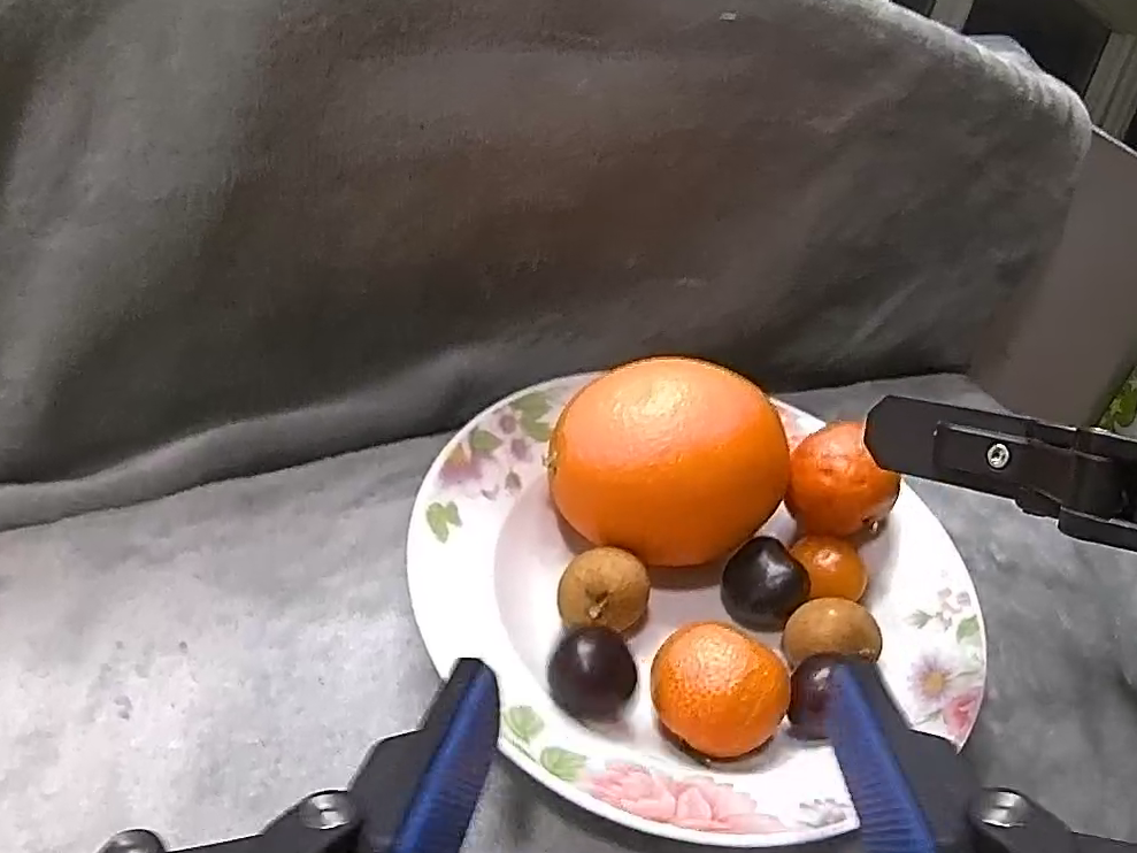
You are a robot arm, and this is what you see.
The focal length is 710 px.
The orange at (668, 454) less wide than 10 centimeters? Yes.
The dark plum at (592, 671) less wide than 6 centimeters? Yes.
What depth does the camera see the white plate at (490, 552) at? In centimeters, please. 20 centimeters.
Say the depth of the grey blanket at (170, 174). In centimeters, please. 14 centimeters.
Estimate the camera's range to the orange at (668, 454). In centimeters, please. 20 centimeters.
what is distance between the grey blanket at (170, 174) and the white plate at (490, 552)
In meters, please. 0.14 meters.
